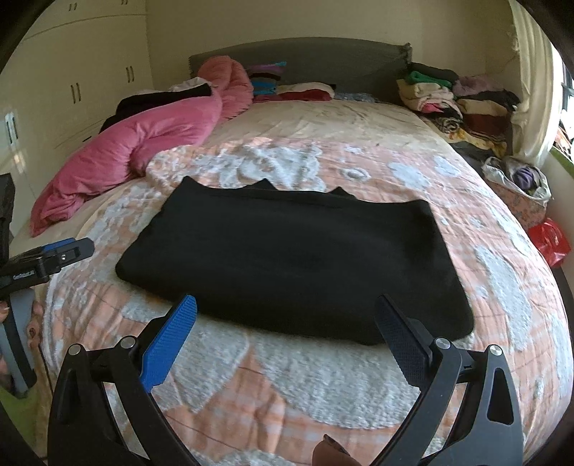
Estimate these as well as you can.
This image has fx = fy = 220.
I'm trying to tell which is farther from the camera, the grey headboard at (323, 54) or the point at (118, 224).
the grey headboard at (323, 54)
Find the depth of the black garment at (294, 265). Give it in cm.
23.4 centimeters
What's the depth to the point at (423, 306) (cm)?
18.2 centimeters
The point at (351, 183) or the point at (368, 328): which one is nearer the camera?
the point at (368, 328)
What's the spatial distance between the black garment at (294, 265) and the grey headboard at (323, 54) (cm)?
198.3 centimeters
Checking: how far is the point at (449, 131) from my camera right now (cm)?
104.0 centimeters
